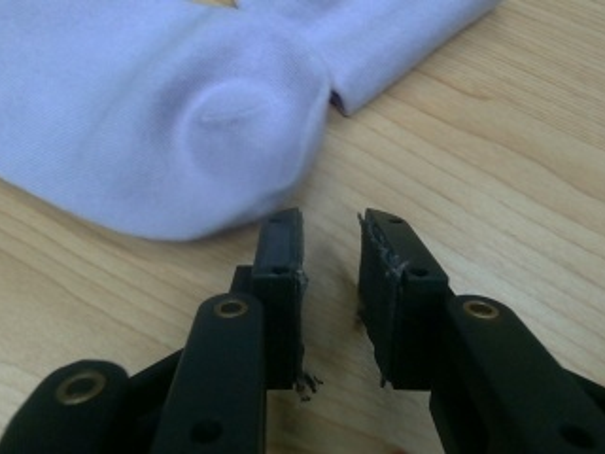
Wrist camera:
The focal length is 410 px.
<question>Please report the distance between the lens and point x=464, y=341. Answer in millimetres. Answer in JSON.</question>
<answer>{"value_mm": 62}</answer>
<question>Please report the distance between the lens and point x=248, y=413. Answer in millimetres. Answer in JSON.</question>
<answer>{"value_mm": 50}</answer>
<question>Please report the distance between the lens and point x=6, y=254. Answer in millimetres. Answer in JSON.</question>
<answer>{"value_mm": 106}</answer>
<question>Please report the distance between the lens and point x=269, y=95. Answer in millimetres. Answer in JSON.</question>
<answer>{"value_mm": 122}</answer>
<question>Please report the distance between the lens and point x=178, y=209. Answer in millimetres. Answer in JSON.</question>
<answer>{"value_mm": 112}</answer>
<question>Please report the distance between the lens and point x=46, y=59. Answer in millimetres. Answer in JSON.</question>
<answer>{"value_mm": 126}</answer>
